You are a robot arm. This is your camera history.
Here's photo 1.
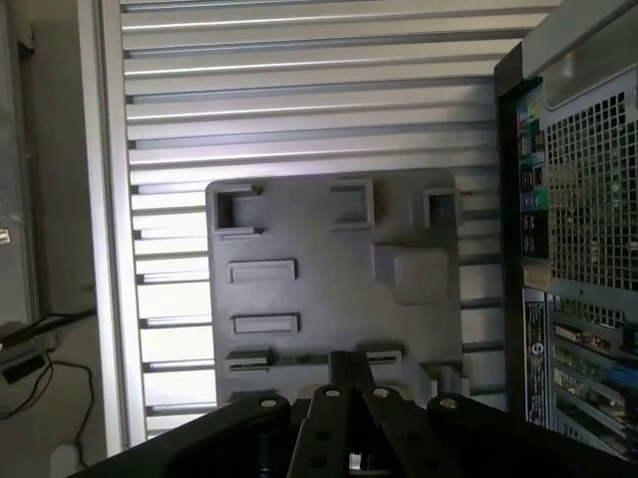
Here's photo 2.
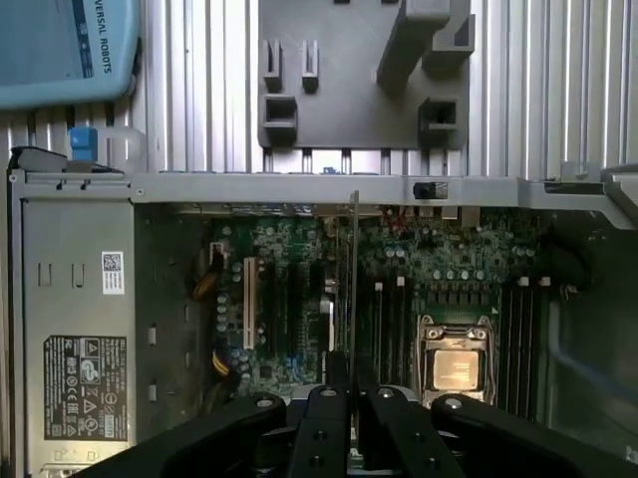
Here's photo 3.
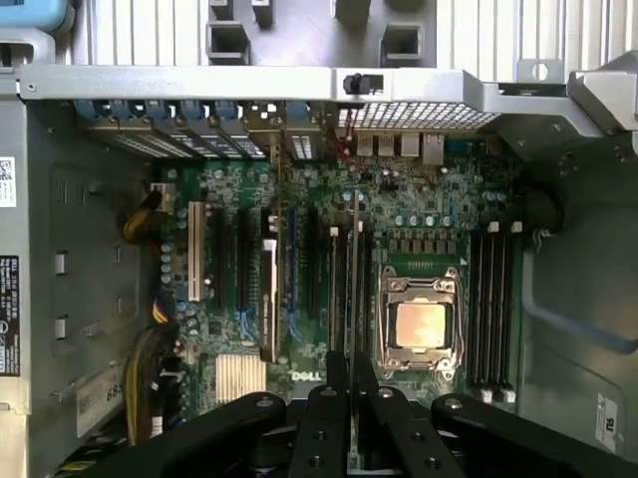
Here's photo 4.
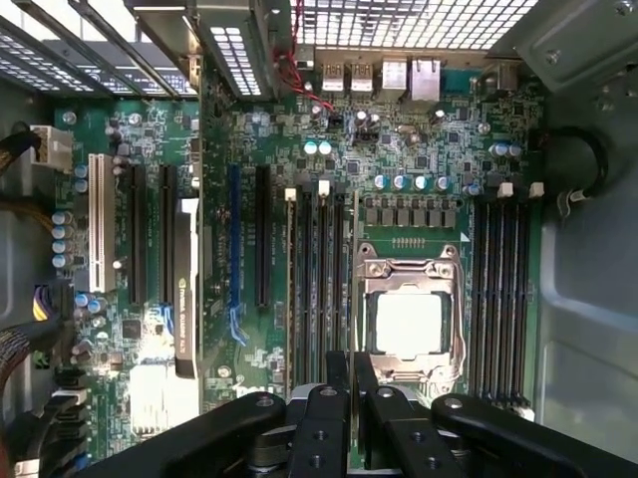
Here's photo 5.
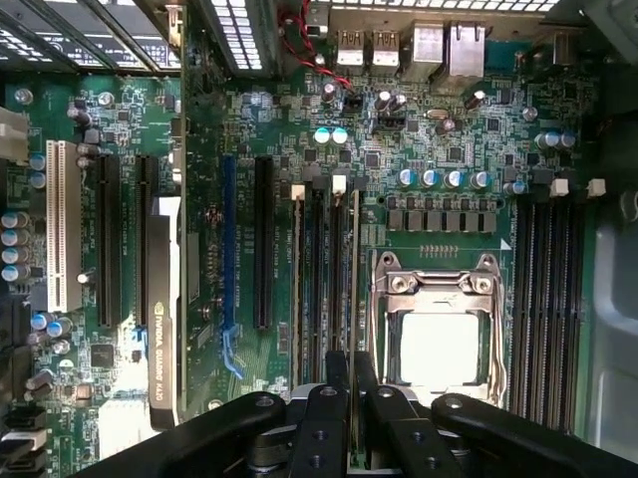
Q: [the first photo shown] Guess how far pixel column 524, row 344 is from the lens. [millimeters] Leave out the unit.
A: 332
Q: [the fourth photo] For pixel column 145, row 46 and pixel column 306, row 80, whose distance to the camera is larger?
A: pixel column 306, row 80
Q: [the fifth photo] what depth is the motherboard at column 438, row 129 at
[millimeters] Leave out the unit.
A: 210
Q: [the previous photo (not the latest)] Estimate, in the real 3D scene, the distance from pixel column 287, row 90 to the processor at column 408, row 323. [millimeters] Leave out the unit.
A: 169
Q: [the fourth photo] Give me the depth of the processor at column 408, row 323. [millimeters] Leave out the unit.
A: 256
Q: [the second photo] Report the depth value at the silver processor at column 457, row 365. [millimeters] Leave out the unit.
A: 373
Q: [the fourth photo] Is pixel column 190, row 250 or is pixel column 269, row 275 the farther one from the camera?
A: pixel column 269, row 275
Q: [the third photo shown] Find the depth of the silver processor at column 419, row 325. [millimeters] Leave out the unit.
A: 343
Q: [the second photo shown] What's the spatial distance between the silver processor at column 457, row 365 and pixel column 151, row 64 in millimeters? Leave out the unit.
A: 422
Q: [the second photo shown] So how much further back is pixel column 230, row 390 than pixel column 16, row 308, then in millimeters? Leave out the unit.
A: 85
